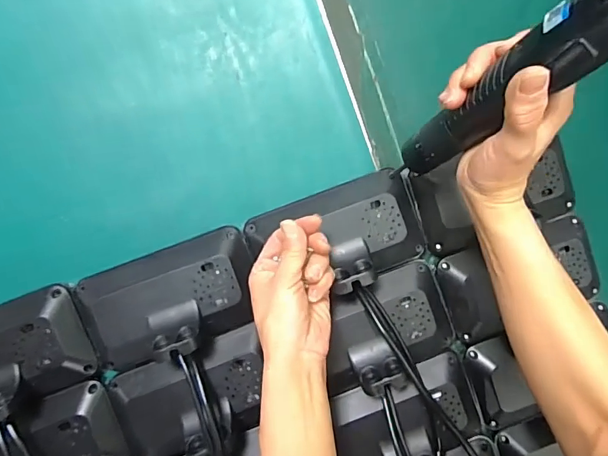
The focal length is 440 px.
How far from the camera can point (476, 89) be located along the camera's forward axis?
0.916 feet

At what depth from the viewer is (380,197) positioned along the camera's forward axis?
403 mm

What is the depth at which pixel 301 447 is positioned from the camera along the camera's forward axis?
32.7 centimetres

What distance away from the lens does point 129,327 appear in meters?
0.41

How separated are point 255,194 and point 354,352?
6.92 inches

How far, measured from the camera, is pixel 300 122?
0.42m

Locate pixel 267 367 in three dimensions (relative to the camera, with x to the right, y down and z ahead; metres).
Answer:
(-0.028, 0.107, 0.339)

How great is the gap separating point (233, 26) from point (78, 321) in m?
0.31

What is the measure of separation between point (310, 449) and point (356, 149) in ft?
0.88

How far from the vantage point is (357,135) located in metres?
0.43

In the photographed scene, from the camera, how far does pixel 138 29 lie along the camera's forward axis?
0.42m

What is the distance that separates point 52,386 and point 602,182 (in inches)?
24.69

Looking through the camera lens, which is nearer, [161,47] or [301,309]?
[301,309]

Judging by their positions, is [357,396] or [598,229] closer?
[357,396]

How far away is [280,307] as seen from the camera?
0.34m

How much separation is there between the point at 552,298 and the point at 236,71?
33.8 cm

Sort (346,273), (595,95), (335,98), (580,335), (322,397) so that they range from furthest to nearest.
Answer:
1. (595,95)
2. (335,98)
3. (346,273)
4. (322,397)
5. (580,335)

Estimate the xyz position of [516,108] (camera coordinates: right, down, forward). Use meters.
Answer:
(0.118, -0.066, 0.233)

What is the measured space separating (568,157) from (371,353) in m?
0.36

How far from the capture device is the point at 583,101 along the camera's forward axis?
49.4cm

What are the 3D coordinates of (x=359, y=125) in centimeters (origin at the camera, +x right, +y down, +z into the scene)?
(5.6, -10.2, 42.9)

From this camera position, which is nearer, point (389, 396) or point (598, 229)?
point (389, 396)

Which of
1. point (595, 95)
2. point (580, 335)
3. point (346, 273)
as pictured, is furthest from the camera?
point (595, 95)
